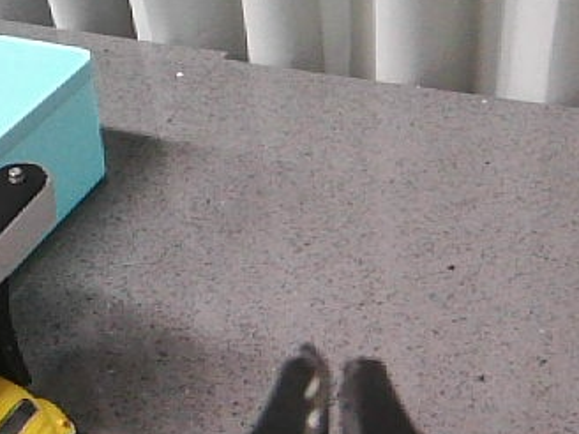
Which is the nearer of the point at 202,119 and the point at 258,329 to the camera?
the point at 258,329

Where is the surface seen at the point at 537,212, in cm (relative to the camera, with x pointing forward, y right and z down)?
(59.5, 17.3, -0.3)

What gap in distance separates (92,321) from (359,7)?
360 mm

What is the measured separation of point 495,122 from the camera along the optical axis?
0.680m

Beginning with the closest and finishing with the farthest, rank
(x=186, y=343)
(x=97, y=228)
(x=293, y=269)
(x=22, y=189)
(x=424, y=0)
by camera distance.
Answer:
1. (x=22, y=189)
2. (x=186, y=343)
3. (x=293, y=269)
4. (x=97, y=228)
5. (x=424, y=0)

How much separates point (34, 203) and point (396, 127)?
35.7cm

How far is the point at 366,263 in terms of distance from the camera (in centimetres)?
57.1

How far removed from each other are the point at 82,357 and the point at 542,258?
0.973 ft

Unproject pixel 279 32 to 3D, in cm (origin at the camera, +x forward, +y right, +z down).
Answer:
(76.4, -0.9, -16.4)

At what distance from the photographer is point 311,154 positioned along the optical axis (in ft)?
2.189

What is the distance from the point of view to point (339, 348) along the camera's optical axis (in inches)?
20.39

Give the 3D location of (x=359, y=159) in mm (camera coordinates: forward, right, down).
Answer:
(658, 54, -44)

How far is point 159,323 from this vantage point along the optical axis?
1.793 ft

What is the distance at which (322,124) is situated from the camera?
697 mm

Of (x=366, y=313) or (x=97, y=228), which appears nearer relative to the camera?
(x=366, y=313)

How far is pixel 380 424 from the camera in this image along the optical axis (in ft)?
0.305

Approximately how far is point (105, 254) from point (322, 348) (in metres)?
0.174

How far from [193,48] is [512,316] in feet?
1.430

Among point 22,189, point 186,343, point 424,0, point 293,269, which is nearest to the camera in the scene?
point 22,189

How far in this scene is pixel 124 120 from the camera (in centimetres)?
72.3

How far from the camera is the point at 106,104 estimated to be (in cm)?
74.4

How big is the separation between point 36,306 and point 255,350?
149mm

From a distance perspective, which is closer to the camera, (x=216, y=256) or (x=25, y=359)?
(x=25, y=359)
